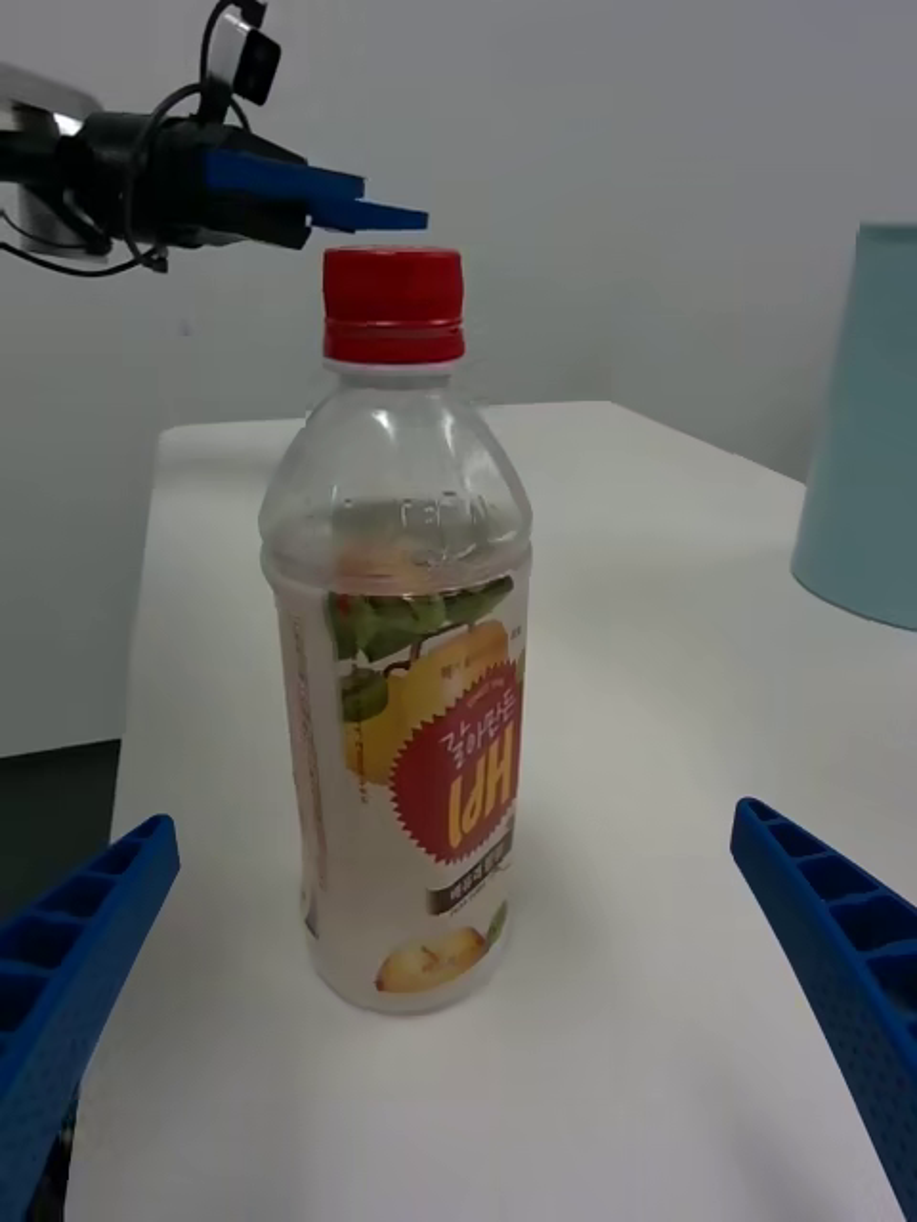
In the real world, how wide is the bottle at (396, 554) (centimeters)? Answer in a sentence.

The bottle at (396, 554) measures 6.1 centimeters across.

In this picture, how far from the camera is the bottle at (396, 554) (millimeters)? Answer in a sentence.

The bottle at (396, 554) has a depth from the camera of 162 millimeters.

